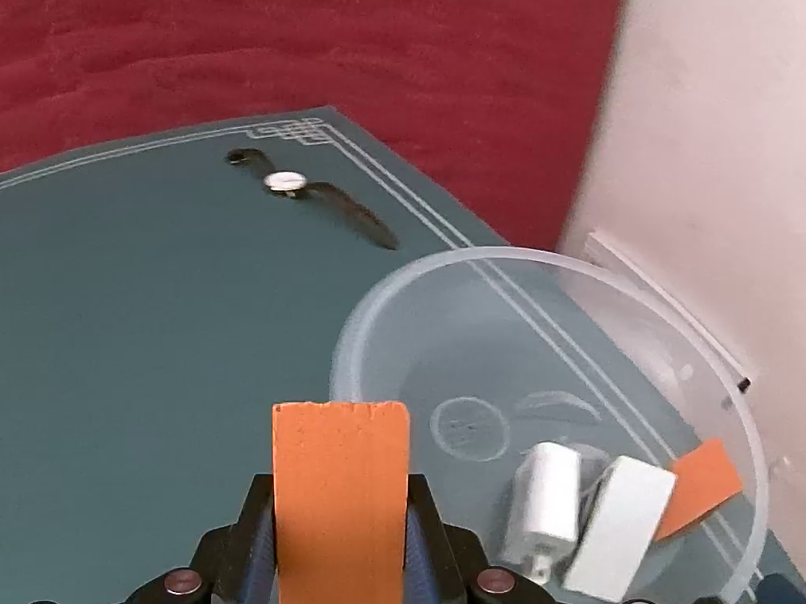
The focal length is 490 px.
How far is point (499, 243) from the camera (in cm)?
33.8
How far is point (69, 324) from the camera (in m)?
0.248
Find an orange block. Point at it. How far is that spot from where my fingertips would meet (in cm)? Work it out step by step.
Where the fingertips would meet: at (346, 490), depth ≈ 13.1 cm
Orange block: at (339, 460), depth ≈ 10.3 cm
Ahead = object depth - fingertip depth = 10.3 - 13.1 = -2.8 cm
Right of the fingertips ≈ -0.1 cm
Down from the fingertips ≈ -1.4 cm
Distance = √(ahead² + right² + down²) = √((-2.8)² + (-0.1)² + (-1.4)²) = 3.1 cm
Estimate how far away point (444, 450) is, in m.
0.214
